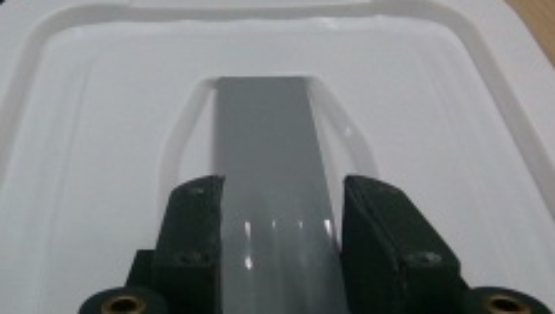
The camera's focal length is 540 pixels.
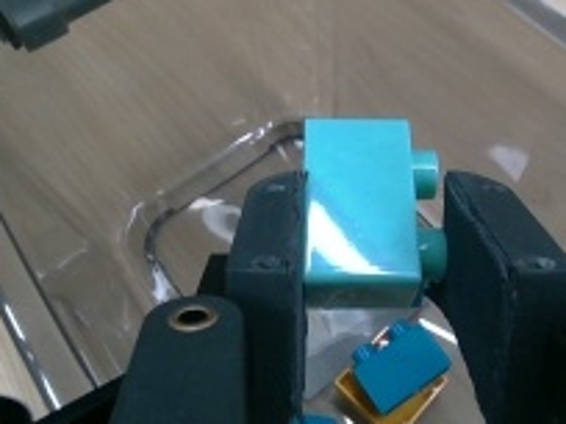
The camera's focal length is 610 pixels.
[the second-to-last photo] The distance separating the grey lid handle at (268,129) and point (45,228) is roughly 5 centimeters.
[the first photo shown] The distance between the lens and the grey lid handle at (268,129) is 12 centimeters.
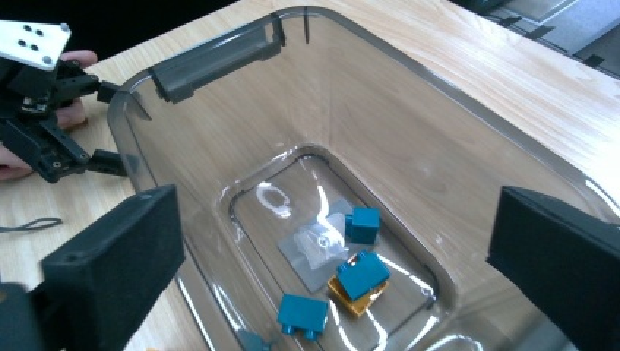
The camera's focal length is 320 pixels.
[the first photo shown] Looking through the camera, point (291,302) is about 9 centimeters away.
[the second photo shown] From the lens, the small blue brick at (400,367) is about 22 centimeters away.
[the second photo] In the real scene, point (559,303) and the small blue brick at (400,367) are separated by 16 centimeters, point to point.
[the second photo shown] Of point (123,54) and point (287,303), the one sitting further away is point (123,54).
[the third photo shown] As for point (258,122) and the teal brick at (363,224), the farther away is point (258,122).
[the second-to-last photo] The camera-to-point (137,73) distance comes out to 25 centimeters.
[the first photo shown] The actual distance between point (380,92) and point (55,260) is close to 9 centimeters.
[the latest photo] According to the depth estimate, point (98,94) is 34 centimeters from the camera.
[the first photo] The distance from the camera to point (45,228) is 10 centimeters.
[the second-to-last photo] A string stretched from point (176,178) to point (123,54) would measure 8 centimeters.
